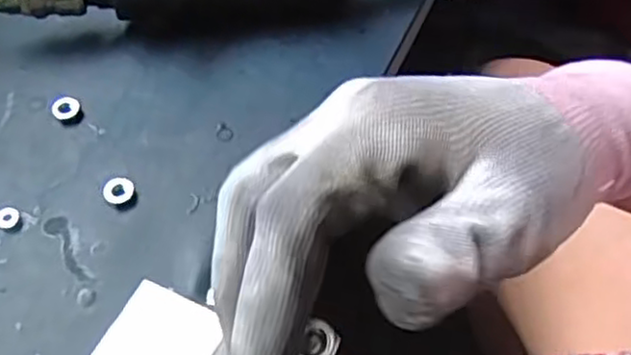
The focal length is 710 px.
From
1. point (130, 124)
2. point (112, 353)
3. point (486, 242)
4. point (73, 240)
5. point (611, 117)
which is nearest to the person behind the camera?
point (486, 242)

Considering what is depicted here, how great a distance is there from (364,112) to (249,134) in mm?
191

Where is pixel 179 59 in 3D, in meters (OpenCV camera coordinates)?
(-0.078, -0.068, 0.405)

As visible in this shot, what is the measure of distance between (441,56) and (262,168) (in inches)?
29.47

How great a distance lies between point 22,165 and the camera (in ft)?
1.190

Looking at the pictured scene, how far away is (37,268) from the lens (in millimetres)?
331

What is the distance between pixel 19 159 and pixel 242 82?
0.125 m

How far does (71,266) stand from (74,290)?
0.012m

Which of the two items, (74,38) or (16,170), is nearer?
(16,170)

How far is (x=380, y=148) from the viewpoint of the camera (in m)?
0.188

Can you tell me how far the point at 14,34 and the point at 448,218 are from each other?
0.327m

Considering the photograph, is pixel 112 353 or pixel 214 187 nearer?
pixel 112 353

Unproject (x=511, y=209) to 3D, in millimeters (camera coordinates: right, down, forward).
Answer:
(50, 8, 187)

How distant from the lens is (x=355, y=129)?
19.0 cm

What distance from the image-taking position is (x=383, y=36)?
0.424 m

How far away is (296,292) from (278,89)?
23.1 centimetres

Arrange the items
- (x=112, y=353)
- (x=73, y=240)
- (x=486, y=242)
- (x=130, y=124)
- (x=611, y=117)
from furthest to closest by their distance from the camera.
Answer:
(x=130, y=124) > (x=73, y=240) > (x=112, y=353) > (x=611, y=117) > (x=486, y=242)

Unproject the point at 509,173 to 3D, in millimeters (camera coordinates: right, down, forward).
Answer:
(52, -1, 193)

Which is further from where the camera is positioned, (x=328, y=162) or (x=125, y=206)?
(x=125, y=206)

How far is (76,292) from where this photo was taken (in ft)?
1.066

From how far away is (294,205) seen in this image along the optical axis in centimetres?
18.2

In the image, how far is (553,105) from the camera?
0.215 meters

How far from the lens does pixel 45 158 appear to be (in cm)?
36.6
